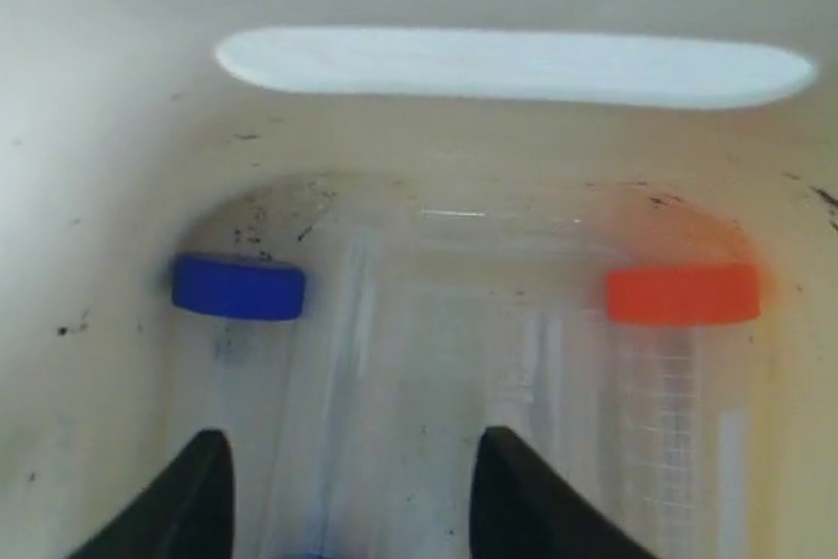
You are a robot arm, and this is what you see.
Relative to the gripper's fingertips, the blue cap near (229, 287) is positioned 31 mm left, 7 mm up and 72 mm forward.
